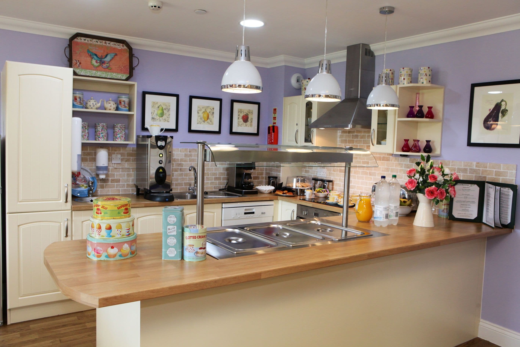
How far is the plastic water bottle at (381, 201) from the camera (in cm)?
286.9
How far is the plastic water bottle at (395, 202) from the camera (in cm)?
293.8
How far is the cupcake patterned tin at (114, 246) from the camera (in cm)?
181.8
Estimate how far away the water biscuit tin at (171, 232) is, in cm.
184.0
